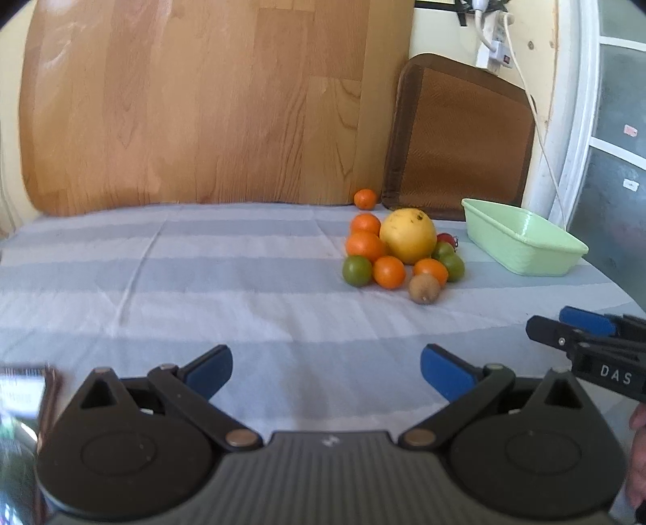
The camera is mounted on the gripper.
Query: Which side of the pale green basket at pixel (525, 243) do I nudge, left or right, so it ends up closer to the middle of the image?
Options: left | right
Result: right
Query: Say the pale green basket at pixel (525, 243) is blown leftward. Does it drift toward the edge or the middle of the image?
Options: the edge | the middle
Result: the middle
